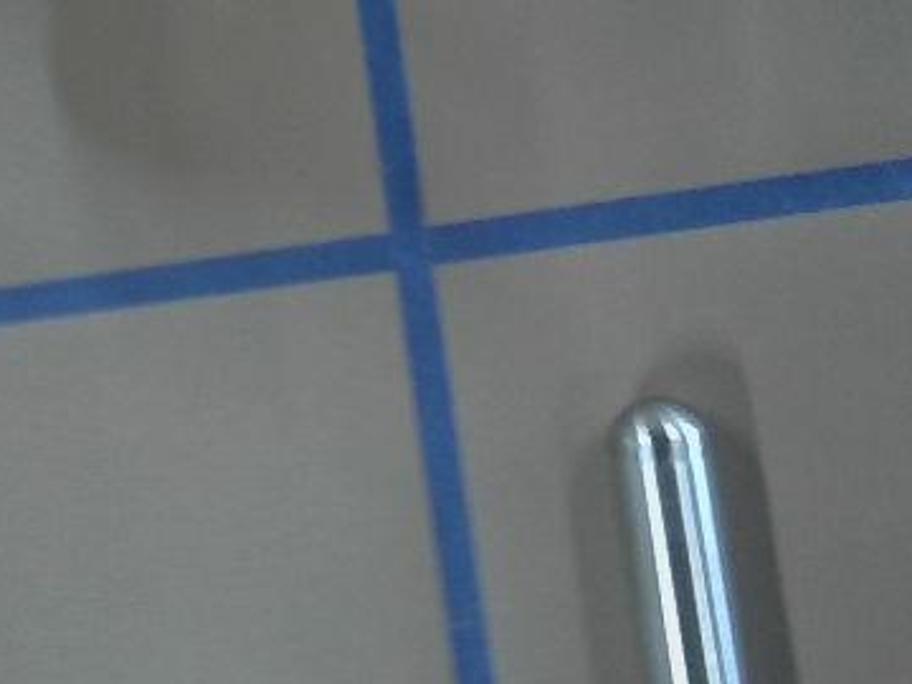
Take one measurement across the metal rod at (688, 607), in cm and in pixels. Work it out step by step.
Real span ≈ 2.1 cm
Edge pixels: (643, 615), (731, 601)
Span in pixels = √((731 - 643)² + (615 - 601)²) = 89 px
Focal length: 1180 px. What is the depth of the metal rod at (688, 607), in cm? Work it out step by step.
Distance = focal length × real span / span in pixels = 1180 × 2.1 / 89 = 27.8 cm
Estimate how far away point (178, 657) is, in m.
0.30
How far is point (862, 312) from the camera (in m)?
0.28
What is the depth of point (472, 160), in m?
0.29
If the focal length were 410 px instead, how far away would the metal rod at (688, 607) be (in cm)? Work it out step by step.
Distance = focal length × real span / span in pixels = 410 × 2.1 / 89 = 9.7 cm
